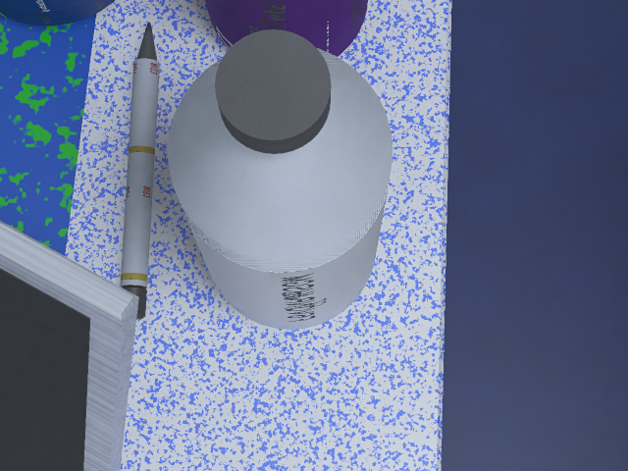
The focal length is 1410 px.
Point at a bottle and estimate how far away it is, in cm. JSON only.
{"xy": [283, 178], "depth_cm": 39.0}
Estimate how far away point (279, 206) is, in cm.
39.9
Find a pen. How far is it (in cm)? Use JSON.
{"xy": [140, 172], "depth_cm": 55.8}
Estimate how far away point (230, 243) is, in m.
0.417
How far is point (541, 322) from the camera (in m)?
1.382
